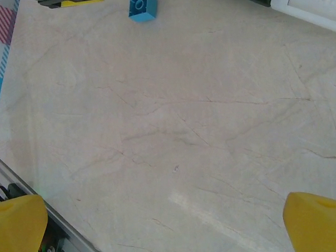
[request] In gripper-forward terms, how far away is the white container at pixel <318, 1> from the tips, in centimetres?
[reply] 13.6 centimetres
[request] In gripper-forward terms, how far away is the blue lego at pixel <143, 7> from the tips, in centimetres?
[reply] 28.0 centimetres
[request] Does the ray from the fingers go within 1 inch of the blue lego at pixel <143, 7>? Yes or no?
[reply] no
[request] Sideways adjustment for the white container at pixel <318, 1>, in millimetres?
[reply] right by 118 millimetres
